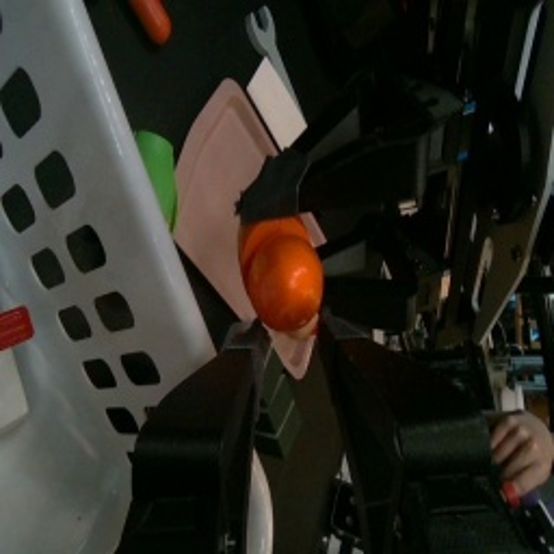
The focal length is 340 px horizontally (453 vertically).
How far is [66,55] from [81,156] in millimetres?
27

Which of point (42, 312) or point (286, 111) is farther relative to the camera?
point (286, 111)

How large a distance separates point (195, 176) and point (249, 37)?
15.7 centimetres

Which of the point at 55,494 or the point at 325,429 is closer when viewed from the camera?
the point at 55,494

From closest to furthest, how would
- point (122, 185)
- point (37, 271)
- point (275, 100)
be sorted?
point (122, 185)
point (37, 271)
point (275, 100)

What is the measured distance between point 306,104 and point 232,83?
0.151 meters

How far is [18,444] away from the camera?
0.603ft

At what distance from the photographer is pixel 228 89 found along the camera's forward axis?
1.070ft

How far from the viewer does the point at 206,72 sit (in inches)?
12.52

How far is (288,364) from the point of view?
0.371 metres

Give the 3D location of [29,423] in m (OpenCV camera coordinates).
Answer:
(-0.139, 0.060, 0.188)

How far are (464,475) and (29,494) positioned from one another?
219mm

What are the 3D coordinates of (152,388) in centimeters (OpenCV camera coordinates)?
(-6.3, 4.1, 17.1)

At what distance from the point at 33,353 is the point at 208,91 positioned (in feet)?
0.722

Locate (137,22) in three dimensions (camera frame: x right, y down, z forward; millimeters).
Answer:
(-110, -152, 264)

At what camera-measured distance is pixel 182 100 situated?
29.4 cm

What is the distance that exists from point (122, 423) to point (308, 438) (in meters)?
0.252

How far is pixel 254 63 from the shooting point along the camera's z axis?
0.375 m

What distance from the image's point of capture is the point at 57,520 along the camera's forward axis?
196mm

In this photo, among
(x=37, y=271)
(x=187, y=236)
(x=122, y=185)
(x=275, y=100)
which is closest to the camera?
(x=122, y=185)

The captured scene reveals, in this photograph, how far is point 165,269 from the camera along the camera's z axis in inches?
5.50

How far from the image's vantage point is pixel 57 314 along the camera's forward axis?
18.3cm

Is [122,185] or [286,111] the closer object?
[122,185]
